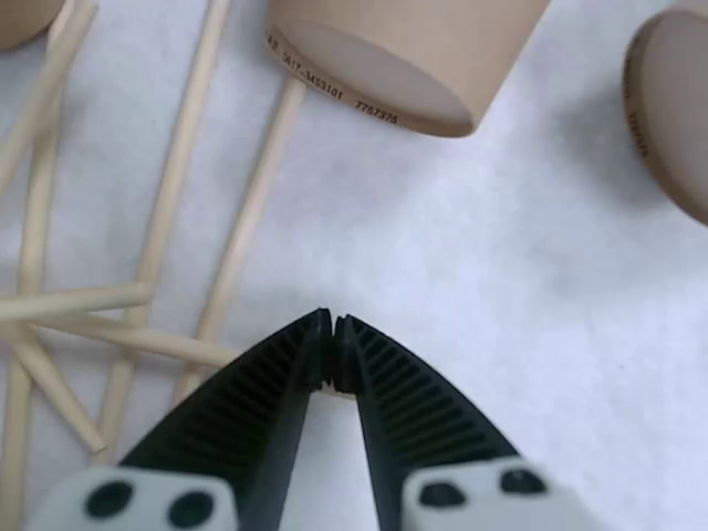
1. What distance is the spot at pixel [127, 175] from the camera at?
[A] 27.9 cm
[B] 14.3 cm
B
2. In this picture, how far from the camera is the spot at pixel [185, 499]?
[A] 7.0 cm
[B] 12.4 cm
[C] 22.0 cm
A
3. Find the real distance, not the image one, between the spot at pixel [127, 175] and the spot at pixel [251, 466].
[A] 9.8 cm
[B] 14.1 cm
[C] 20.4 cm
A
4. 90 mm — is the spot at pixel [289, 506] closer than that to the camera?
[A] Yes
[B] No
B
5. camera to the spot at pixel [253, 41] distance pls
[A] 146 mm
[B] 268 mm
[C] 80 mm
A
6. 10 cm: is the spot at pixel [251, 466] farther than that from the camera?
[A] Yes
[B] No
B
